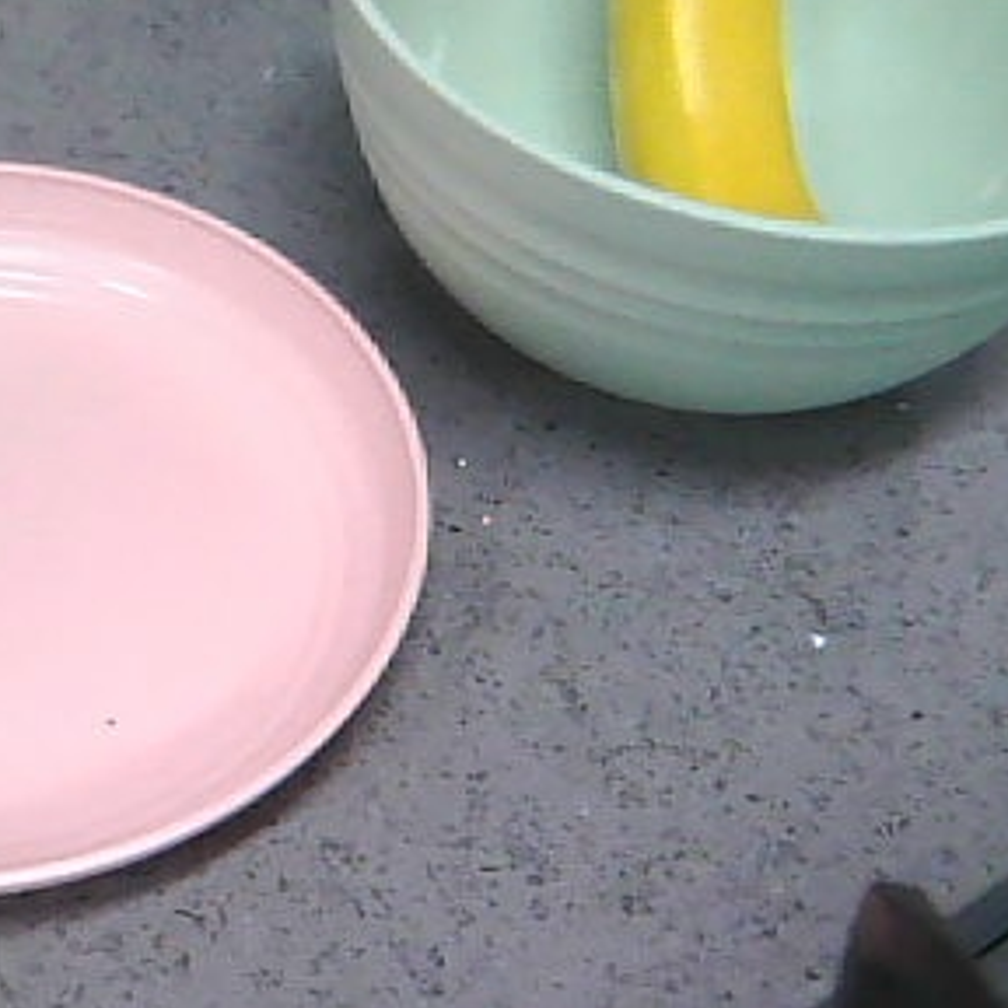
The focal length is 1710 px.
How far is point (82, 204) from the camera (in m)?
0.409
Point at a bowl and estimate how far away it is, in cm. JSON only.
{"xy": [995, 82], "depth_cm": 43.1}
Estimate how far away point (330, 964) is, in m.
0.329
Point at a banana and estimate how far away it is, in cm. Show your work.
Position in the image: (701, 99)
Opposite edges: (615, 86), (782, 64)
Apparent size = √((782 - 615)² + (86 - 64)²) = 168 px
Real size ≈ 4.0 cm
Distance from the camera = focal length × real size / apparent size = 1710 × 4.0 / 168 = 40.7 cm
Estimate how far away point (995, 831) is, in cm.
36.2
